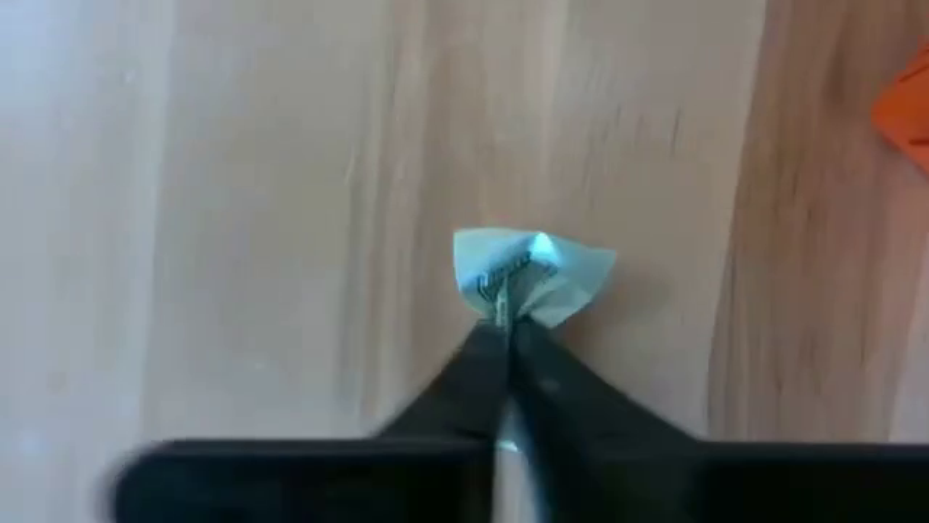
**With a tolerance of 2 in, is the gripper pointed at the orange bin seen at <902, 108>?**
no

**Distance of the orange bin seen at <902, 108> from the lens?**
3.7 in

